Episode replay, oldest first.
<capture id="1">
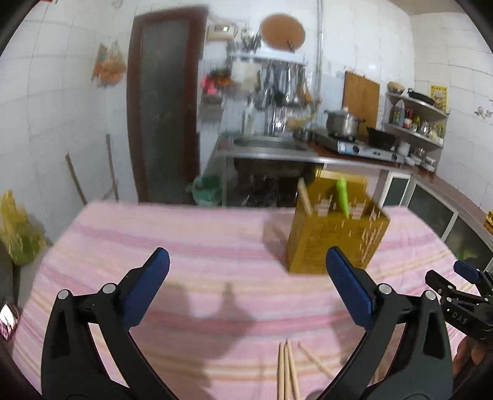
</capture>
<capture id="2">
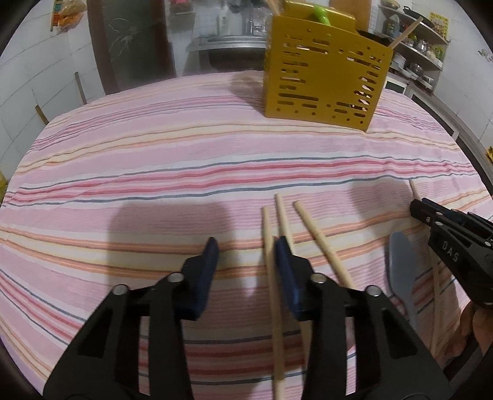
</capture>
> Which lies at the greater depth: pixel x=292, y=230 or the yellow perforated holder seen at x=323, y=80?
Farther: the yellow perforated holder seen at x=323, y=80
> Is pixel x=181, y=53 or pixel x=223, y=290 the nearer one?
That's pixel x=223, y=290.
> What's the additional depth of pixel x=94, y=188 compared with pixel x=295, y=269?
Roughly 5.9 centimeters.
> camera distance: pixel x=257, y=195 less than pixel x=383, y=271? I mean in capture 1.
No.
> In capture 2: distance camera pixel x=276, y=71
Depth: 17.5 centimeters.
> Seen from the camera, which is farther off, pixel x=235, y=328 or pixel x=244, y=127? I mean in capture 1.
Pixel x=244, y=127 is farther.
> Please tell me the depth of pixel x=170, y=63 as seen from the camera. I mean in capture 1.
About 114.6 centimeters.
